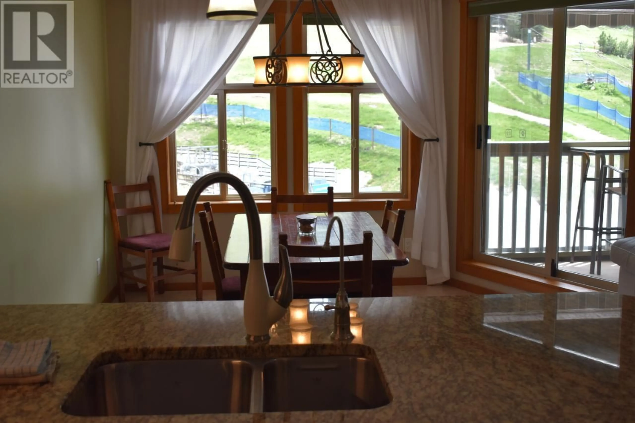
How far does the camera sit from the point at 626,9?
4.24m

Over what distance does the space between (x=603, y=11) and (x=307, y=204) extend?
2444mm

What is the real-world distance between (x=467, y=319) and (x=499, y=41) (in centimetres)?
371

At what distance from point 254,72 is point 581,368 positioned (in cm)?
342

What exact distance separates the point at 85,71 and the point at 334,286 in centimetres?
252

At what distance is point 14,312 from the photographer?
1834 millimetres

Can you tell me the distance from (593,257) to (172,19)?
11.2 feet

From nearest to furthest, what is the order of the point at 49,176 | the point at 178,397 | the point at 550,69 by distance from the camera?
1. the point at 178,397
2. the point at 49,176
3. the point at 550,69

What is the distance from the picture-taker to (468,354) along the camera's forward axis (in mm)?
1510

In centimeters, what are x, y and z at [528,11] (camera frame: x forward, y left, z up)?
(476, -145, 138)

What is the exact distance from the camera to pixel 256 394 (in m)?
1.53

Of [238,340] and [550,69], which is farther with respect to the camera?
[550,69]

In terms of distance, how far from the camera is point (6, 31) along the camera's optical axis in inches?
135

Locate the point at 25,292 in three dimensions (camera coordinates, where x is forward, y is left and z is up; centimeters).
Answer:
(345, 145, -40)

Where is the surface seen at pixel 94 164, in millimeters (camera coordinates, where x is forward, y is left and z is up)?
(4758, 1531, 323)

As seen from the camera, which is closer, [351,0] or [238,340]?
[238,340]

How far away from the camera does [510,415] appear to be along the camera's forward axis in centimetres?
122

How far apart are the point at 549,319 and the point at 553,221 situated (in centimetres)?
326

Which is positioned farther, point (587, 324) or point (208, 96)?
point (208, 96)

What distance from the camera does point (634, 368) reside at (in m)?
1.42

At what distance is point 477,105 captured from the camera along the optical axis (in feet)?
17.0

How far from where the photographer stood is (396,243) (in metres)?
3.57

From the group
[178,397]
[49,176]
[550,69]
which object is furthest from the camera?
[550,69]
